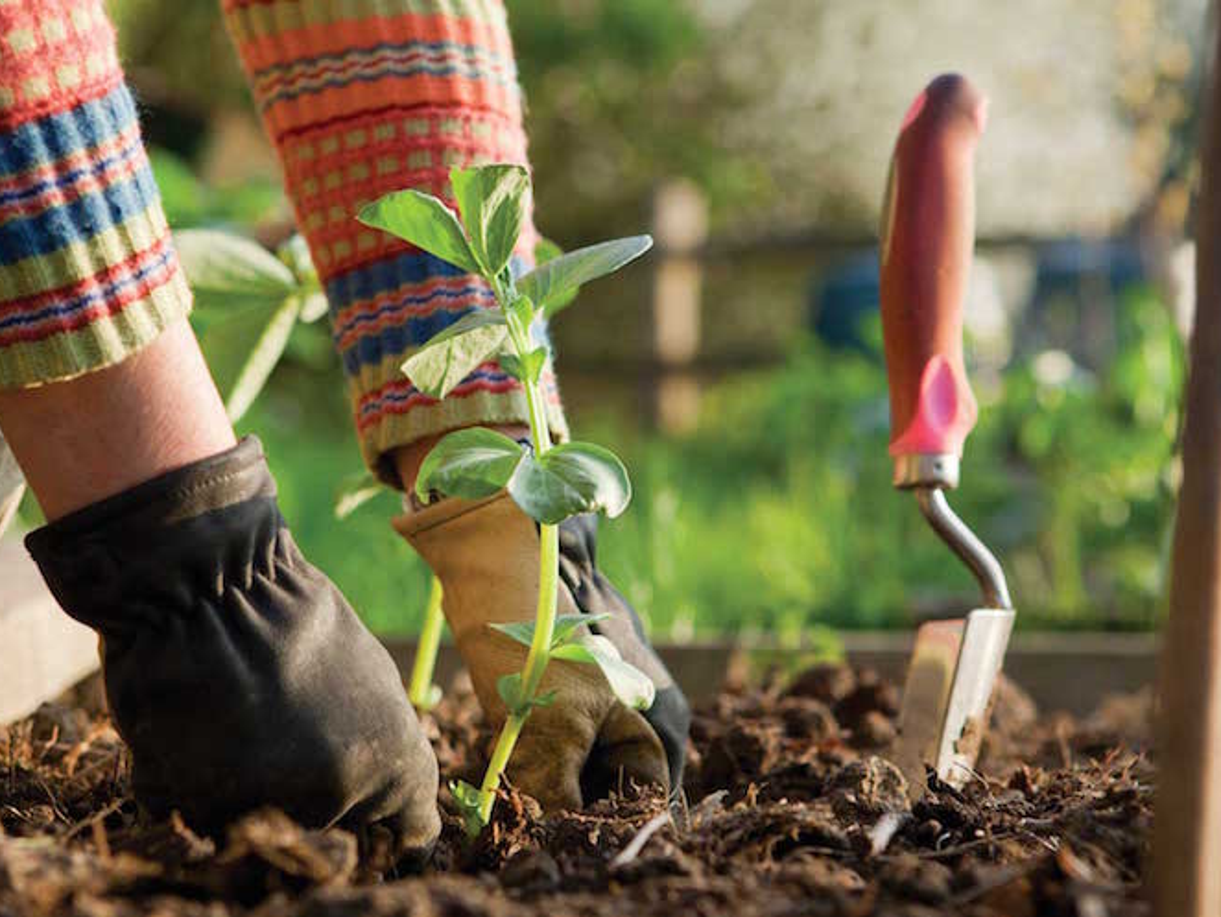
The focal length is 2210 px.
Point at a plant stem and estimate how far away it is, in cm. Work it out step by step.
Location: (545, 589)
Opposite edges: (486, 821), (500, 290)
Span in the image = sqrt((500 - 486)^2 + (821 - 290)^2) = 531 px
True span ≈ 15.6 cm
Depth = focal length * true span / span in the image = 2210 * 15.6 / 531 = 64.9 cm
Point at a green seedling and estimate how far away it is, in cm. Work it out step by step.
Location: (498, 452)
Opposite edges: (482, 170), (482, 829)
Span in the image = 829 - 170 = 659 px
True span ≈ 18.8 cm
Depth = focal length * true span / span in the image = 2210 * 18.8 / 659 = 63.0 cm
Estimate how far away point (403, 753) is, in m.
0.634
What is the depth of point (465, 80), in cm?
74.5
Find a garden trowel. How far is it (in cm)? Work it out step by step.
Location: (939, 419)
Opposite edges: (928, 87), (956, 785)
Span in the image = sqrt((956 - 928)^2 + (785 - 87)^2) = 699 px
True span ≈ 23.0 cm
Depth = focal length * true span / span in the image = 2210 * 23.0 / 699 = 72.7 cm
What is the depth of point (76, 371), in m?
0.605
